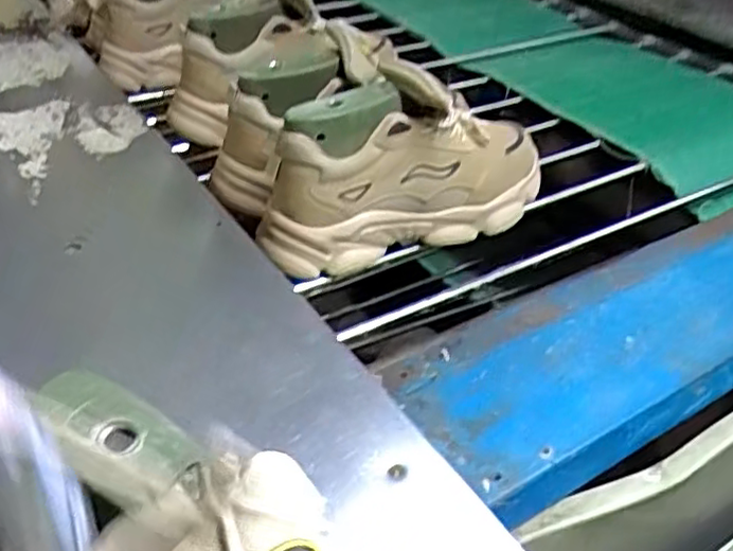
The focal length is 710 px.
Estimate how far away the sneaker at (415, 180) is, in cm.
65.1
